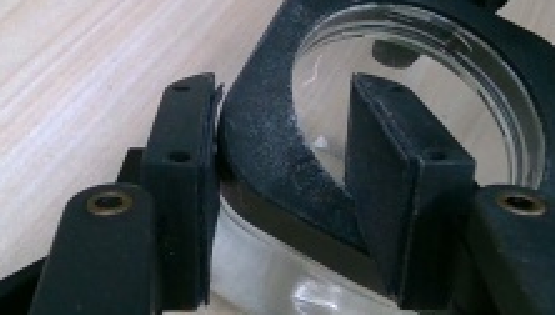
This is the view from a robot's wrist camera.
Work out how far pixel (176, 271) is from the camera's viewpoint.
8.1 cm.

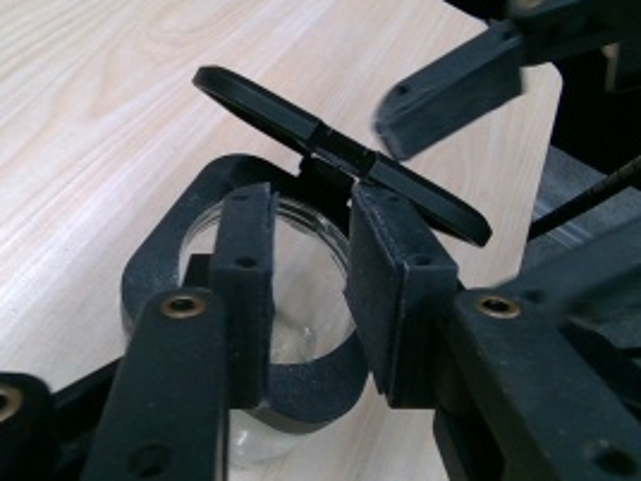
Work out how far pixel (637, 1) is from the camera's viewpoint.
12.8 cm.

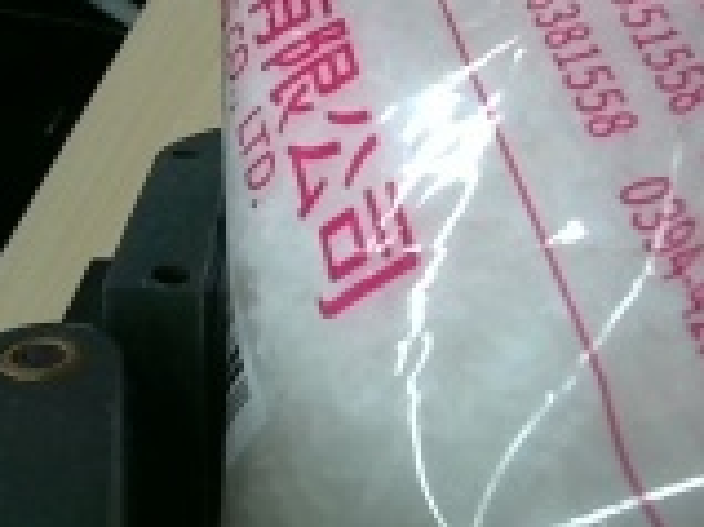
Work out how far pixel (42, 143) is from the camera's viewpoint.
162.0 cm.

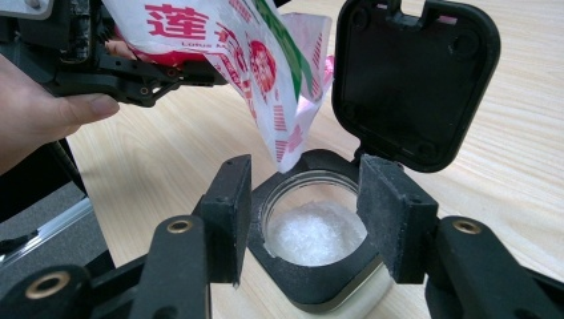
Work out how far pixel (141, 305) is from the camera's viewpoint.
4.8 cm.

